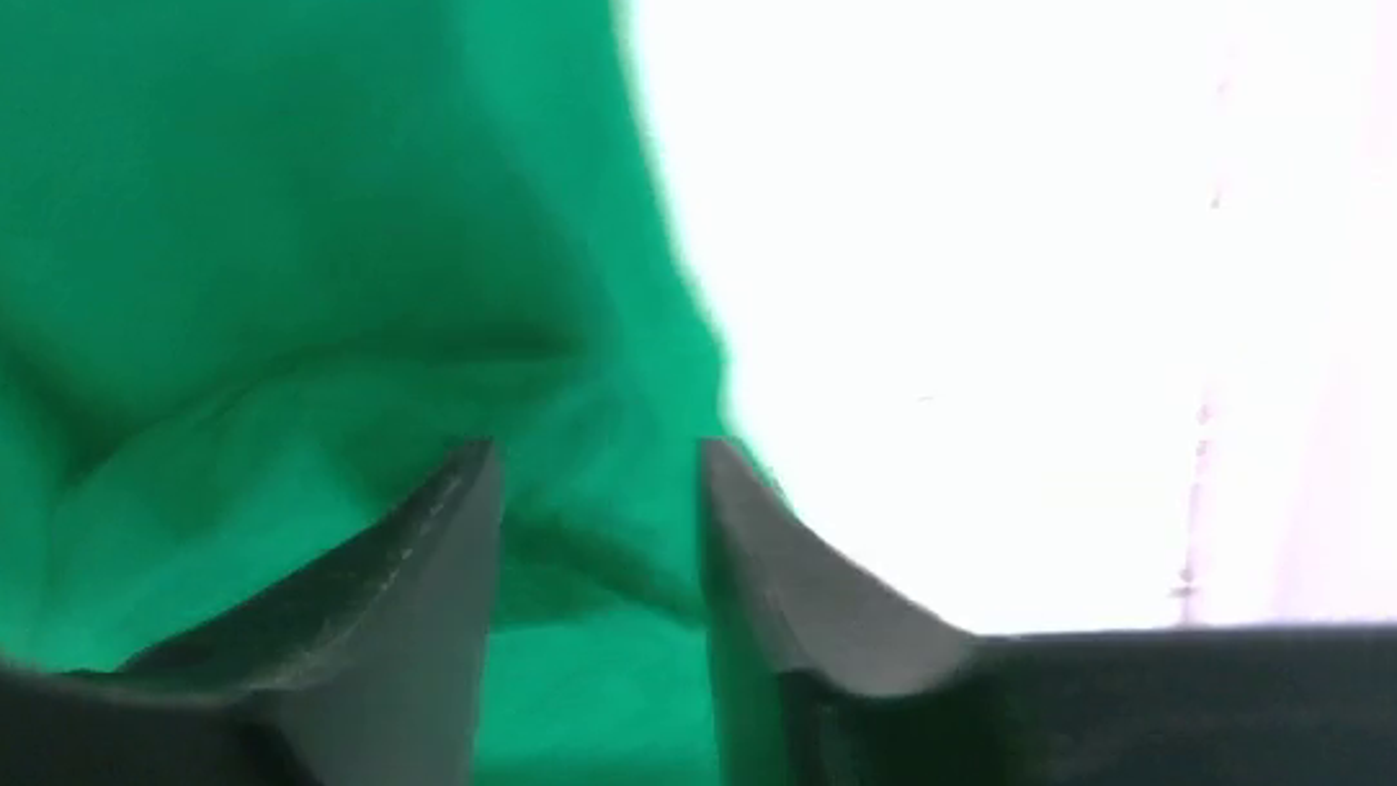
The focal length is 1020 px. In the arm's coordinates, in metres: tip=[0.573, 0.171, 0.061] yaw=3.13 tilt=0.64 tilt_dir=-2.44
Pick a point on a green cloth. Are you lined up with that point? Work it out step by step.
Green cloth: at (230, 191)
Where the gripper would land if it went straight down: (529, 391)
Gap right in the image ≈ -0.039 m
Gap up in the image ≈ 0.040 m
Image right, in the arm's axes = (cos(yaw), sin(yaw)) = (cos(3.13), sin(3.13)) = (-1.000, 0.012)
Image up, in the arm's axes = (-sin(yaw), cos(yaw)) = (-0.012, -1.000)
Move = gap right · image right + gap up · image up = -0.039 · (-1.000, 0.012) + 0.040 · (-0.012, -1.000) = (0.039, -0.040) m
Goal = tip + move = (0.573, 0.171) + (0.039, -0.040) = (0.612, 0.131) m
Distance to move = √(0.039² + (-0.040)²) = 0.056 m
Lined up (within 0.02 m)? 0.056 ≥ 0.02, so no
